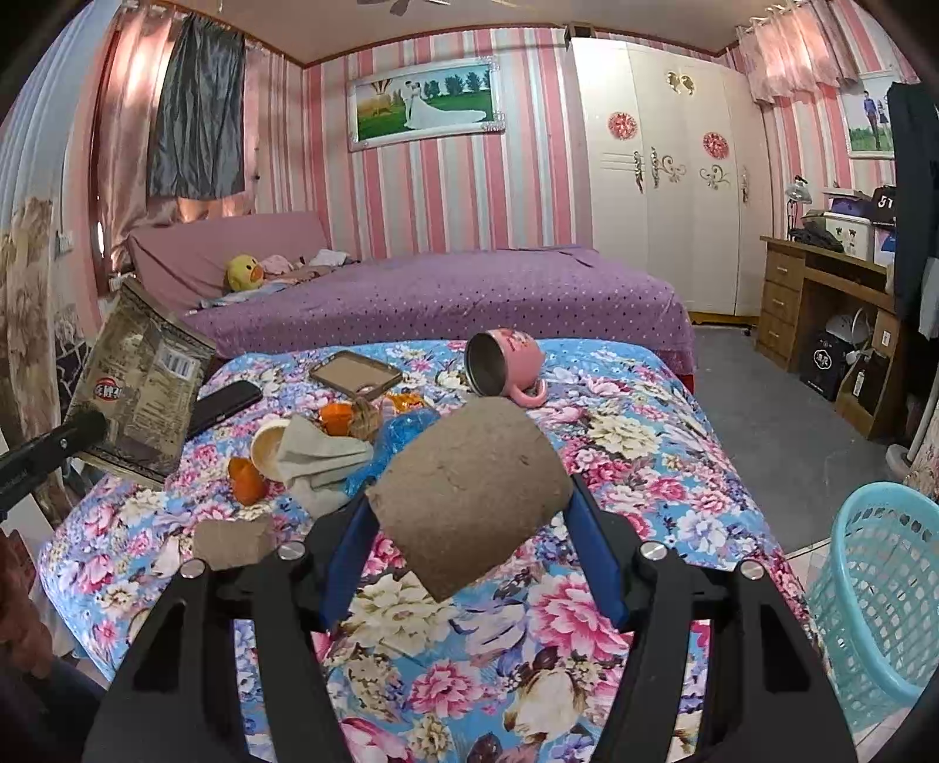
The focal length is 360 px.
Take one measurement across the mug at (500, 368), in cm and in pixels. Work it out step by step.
Real size ≈ 9.2 cm
Edges: (465, 368), (542, 368)
Size in the image = 542 − 465 = 77 px
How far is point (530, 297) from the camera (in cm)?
103.6
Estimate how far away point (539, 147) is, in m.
2.426
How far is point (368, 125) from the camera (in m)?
2.424
